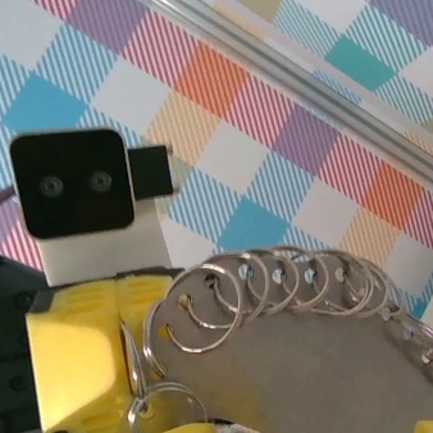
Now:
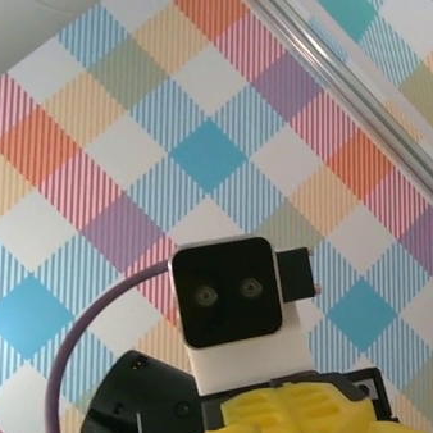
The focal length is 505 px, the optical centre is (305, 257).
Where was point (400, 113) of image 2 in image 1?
[233, 13]
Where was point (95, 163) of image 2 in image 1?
out of view
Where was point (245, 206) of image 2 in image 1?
hidden
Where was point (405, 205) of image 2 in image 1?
[270, 110]
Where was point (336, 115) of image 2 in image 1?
[170, 33]
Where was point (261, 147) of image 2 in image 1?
[99, 89]
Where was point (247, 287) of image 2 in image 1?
moved
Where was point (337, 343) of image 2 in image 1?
hidden
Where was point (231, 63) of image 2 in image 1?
[36, 3]
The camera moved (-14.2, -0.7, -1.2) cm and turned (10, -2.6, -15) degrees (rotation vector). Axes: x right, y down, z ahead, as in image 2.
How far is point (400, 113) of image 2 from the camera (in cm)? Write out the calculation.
In image 1: (233, 13)
Lens distortion: small
Without the rotation = (233, 13) rotated by (-10, 2.6, 15) degrees = (310, 107)
Shift in x = 310 − 400 = -90 px
Pixels from centre = 310 − 305 = 5 px
Depth = (focal length × move right − pixels from centre × move ahead) ÷ shift = (505 × (-14.2) − 5 × (-1.2)) ÷ (-90) = (-7171 − (-6)) ÷ (-90) = -7165 ÷ (-90) = 79.6 cm
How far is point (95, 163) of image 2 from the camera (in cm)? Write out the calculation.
In image 1: out of view, so can't triangulate
Depth ≈ 74.5 cm
